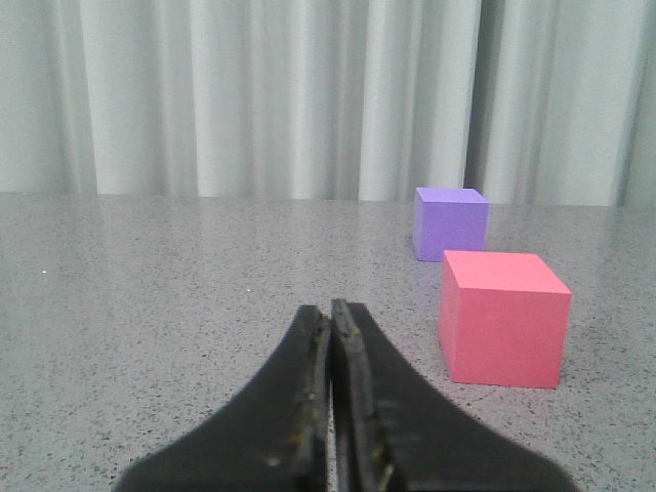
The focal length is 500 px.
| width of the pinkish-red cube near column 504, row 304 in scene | 8cm |
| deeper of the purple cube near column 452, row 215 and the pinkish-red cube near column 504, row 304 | the purple cube |
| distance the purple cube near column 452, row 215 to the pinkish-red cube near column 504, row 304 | 20cm |
